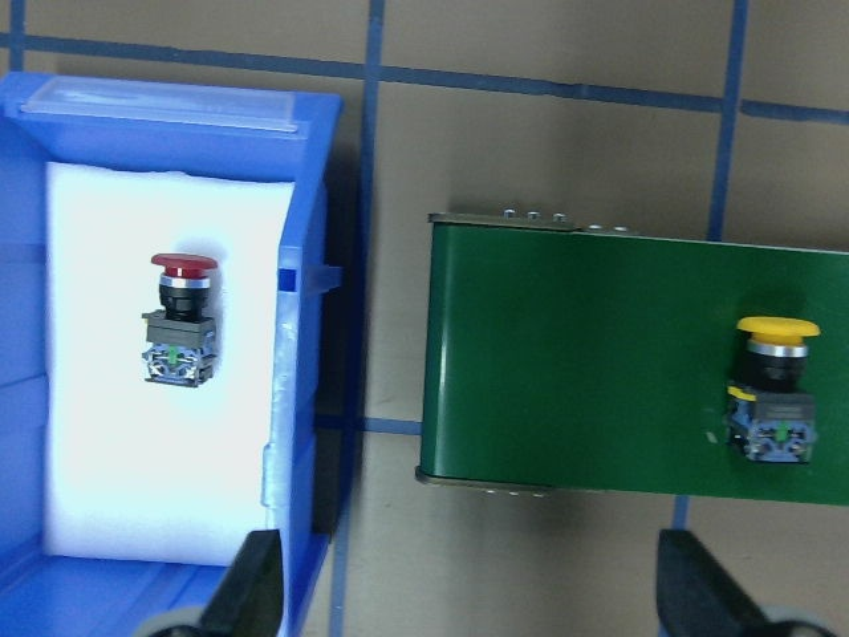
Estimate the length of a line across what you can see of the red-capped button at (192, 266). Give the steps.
Real span ≈ 3.0 cm
Edge pixels: (162, 266), (216, 266)
Span in pixels = 216 − 162 = 54 px
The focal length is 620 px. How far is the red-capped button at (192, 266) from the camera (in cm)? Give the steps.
Distance = focal length × real span / span in pixels = 620 × 3.0 / 54 = 34.4 cm
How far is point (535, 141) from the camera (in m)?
0.41
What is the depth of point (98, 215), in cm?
38.9
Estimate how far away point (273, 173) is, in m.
0.38
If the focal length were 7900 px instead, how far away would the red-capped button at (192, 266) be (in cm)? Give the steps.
Distance = focal length × real span / span in pixels = 7900 × 3.0 / 54 = 438.9 cm
